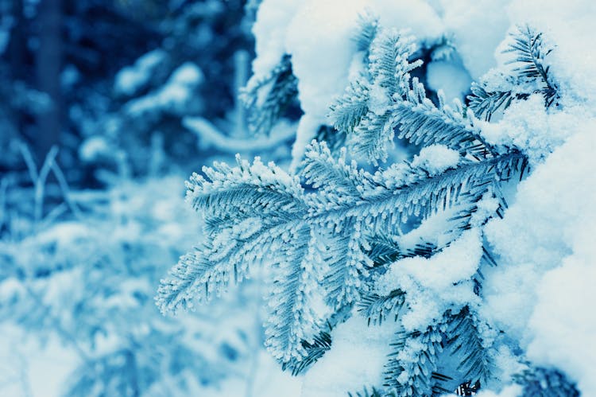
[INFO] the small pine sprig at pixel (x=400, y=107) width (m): 0.099
